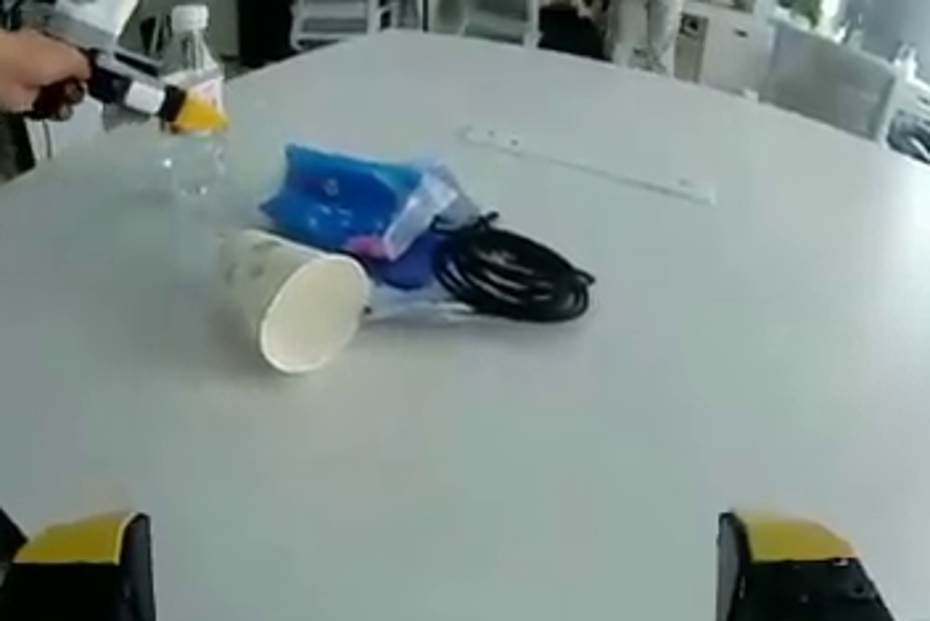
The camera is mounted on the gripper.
If I want to set a napkin beside the bottle at <199, 170> on the side away from the blue packet at <350, 202>, which side of the bottle at <199, 170> is that in the image, right or left?
Answer: left
Seen through the front of a slide of this image, which side holds the bottle at <199, 170>, left or right?
Answer: left
Would a depth camera at this viewpoint give the bottle at <199, 170> a lesser depth reading than the paper cup?
Answer: no
As a diptych made by cutting this image in two, which panel omits the paper cup, right or left?
Answer: right
After a pan to centre the paper cup that stops halfway, on which side of centre does the paper cup remain, left or right?
Answer: left
Does a band rising from the image's bottom edge touch the blue packet at <350, 202> before it touches the paper cup?
Answer: no
